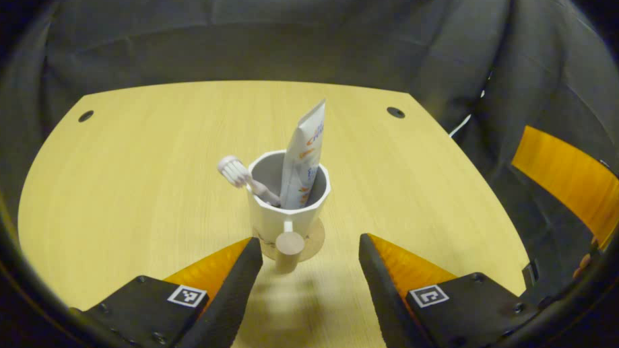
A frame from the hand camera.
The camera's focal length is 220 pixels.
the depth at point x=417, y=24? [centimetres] 40.6 cm
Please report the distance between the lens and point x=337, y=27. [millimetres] 450 mm
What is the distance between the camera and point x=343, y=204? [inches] 13.1 in
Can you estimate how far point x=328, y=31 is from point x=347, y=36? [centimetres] 5.8 cm
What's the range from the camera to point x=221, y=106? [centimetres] 45.4 cm
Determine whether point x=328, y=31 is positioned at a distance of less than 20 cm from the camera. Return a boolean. false
